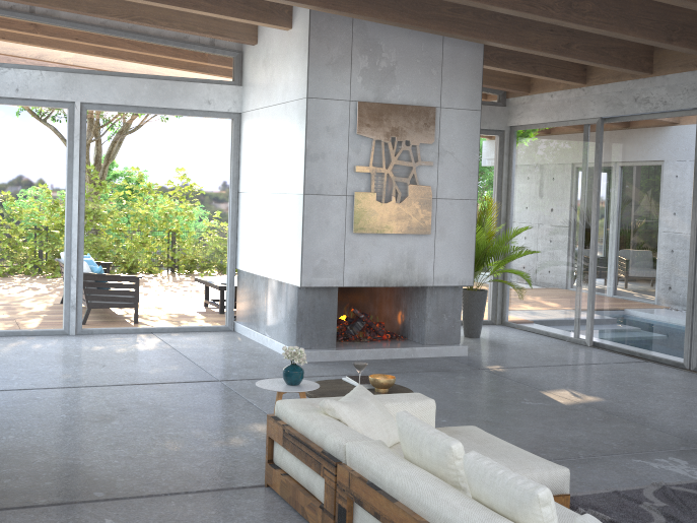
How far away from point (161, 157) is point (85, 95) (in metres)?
1.14

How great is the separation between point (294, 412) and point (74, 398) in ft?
9.56

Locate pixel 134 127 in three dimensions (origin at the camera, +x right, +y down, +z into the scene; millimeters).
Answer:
(-2514, -1574, 10390)

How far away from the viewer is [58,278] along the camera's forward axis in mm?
10166

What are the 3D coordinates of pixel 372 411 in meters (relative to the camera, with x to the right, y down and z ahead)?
(0.13, 0.83, 5.01)

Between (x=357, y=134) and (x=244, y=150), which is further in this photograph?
(x=244, y=150)

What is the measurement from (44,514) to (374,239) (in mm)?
5399

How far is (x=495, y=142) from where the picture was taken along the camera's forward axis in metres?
12.5

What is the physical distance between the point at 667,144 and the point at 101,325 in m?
6.68

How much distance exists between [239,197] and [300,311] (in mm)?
2241

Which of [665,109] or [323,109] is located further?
[665,109]

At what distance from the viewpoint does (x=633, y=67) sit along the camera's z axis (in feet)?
32.5

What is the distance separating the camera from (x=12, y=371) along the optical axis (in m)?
8.09

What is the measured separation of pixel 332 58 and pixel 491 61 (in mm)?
2257

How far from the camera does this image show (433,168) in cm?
966

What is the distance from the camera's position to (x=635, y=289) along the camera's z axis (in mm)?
10504

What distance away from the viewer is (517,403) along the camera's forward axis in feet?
25.5

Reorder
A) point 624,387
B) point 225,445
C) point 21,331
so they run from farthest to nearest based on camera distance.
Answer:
point 21,331, point 624,387, point 225,445

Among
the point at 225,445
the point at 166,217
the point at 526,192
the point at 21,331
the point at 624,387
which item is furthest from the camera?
the point at 526,192

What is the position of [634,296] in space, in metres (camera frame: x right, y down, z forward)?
(3.24, 0.39, 10.52)

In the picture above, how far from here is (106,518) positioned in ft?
15.1

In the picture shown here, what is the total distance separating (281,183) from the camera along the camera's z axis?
962cm
